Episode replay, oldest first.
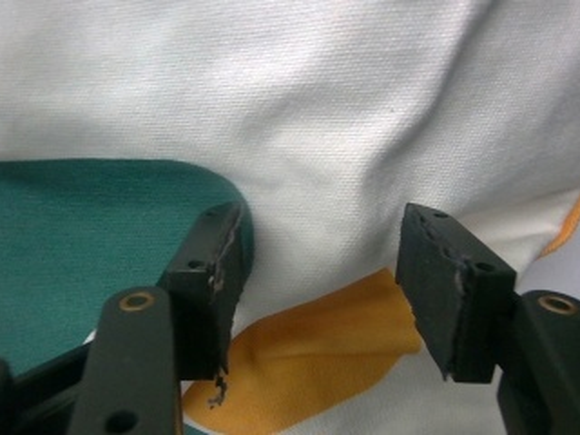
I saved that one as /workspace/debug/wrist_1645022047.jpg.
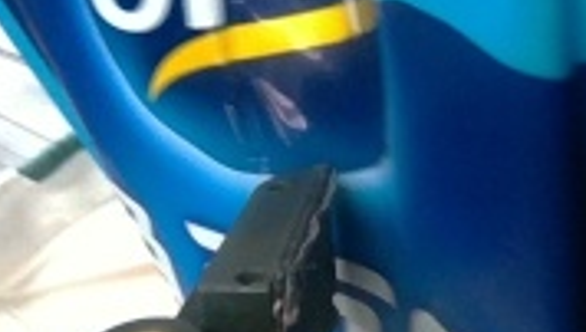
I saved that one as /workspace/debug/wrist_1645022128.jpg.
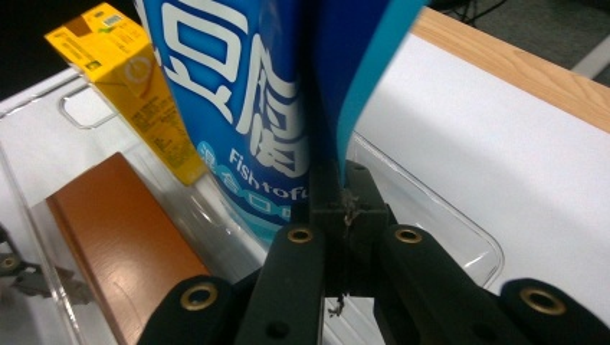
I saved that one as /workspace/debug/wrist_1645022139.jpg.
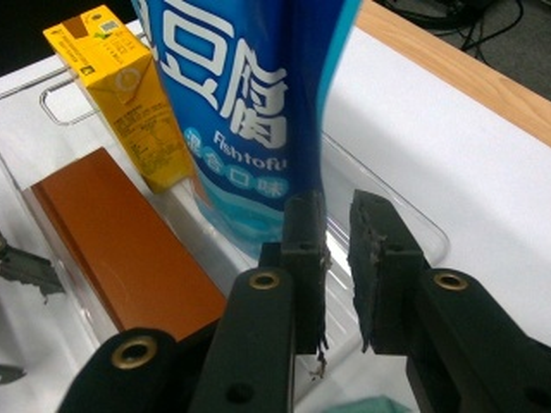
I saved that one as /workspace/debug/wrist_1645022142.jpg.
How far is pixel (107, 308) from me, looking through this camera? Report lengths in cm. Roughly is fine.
19 cm.
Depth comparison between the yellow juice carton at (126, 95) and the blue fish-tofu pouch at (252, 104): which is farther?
The yellow juice carton.
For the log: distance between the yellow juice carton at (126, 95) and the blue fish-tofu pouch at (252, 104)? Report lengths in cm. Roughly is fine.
12 cm.
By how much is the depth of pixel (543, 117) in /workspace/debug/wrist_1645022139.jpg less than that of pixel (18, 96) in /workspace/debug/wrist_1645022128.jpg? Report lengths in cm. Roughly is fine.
28 cm.
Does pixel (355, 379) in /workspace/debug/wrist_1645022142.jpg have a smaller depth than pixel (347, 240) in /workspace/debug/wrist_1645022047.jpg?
No.
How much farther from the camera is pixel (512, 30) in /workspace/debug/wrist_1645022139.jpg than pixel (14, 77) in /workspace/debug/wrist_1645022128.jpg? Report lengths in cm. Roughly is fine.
68 cm.
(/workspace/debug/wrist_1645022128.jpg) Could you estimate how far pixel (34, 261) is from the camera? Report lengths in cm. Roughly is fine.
23 cm.
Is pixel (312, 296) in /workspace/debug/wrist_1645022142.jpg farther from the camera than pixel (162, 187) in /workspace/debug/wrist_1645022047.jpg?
No.
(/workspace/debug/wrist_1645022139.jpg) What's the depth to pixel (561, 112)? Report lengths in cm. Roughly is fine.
26 cm.
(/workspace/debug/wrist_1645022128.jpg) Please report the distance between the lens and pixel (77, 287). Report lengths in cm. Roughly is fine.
24 cm.
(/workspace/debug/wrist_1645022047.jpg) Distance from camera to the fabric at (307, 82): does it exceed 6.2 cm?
Yes.
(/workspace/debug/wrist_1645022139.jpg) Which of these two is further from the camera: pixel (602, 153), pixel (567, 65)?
Pixel (567, 65).
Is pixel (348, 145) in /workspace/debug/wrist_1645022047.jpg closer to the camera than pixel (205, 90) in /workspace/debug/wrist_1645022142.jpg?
Yes.
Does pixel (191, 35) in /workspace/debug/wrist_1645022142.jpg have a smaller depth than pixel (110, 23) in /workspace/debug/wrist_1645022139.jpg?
Yes.
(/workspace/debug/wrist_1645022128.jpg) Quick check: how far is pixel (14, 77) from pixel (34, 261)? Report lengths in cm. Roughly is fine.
37 cm.
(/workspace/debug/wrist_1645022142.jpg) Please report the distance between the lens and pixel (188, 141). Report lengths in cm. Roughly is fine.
19 cm.
